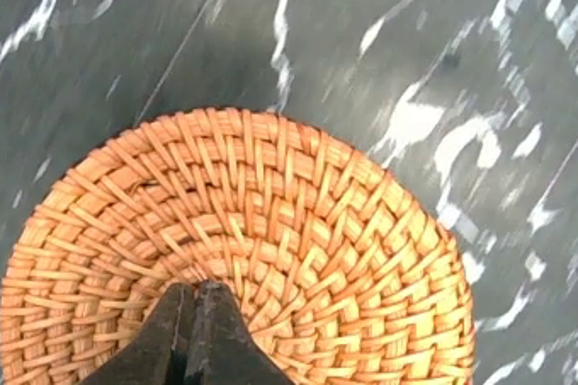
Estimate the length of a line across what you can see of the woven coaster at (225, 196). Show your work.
True span ≈ 9.1 cm
Opposite edges: (7, 267), (458, 251)
Span in pixels = √((458 - 7)² + (267 - 251)²) = 451 px
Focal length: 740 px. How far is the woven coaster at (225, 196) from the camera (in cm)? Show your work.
Distance = focal length · true span / span in pixels = 740 · 9.1 / 451 = 14.9 cm
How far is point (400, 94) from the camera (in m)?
0.151
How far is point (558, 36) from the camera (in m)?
0.149
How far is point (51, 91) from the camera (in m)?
0.153
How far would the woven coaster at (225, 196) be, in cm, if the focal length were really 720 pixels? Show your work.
Distance = focal length · true span / span in pixels = 720 · 9.1 / 451 = 14.5 cm
